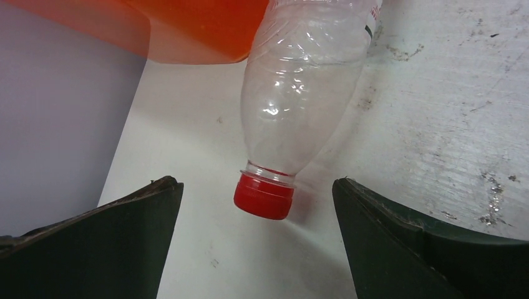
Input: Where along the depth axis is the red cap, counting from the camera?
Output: 14.0 cm from the camera.
